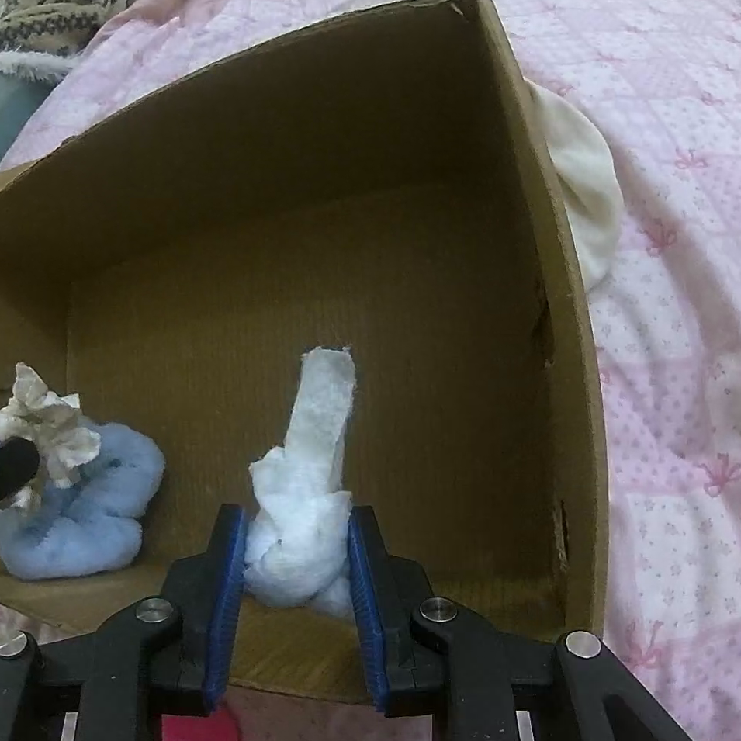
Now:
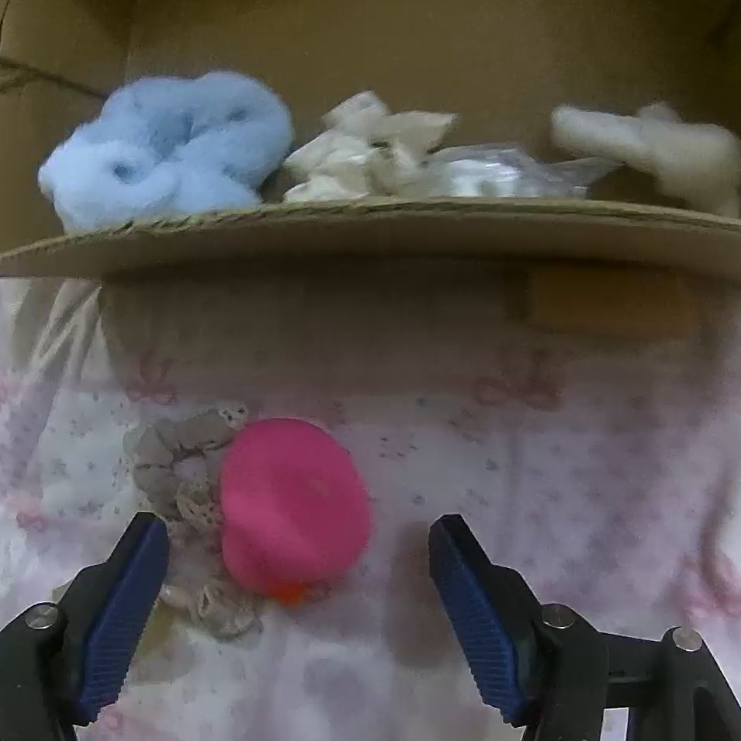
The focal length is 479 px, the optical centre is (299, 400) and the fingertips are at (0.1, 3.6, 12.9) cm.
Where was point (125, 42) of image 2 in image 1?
[57, 340]
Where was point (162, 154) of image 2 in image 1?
[60, 509]
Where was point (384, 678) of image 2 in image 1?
out of view
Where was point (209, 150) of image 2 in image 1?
[94, 499]
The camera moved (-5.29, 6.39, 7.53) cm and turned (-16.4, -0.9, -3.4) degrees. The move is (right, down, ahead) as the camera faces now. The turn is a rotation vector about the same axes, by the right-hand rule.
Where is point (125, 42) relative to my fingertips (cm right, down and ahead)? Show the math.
Match in image 1: (57, 340)
Lens distortion: too large to triangulate
Depth by eye ≈ 19.2 cm
Right of the camera ≈ -9.4 cm
Down from the camera ≈ -19.4 cm
From the fingertips = (right, down, depth) − fingertips = (-9.4, -19.4, 19.2) − (0.1, 3.6, 12.9) = (-9.5, -23.0, 6.3) cm
Between the fingers? no
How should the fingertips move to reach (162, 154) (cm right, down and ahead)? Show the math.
Match in image 1: (60, 509)
Lens distortion: too large to triangulate
Depth by eye ≈ 14.0 cm
Right of the camera ≈ -4.6 cm
Down from the camera ≈ -8.2 cm
From the fingertips = (right, down, depth) − fingertips = (-4.6, -8.2, 14.0) − (0.1, 3.6, 12.9) = (-4.7, -11.8, 1.1) cm
Between the fingers? no
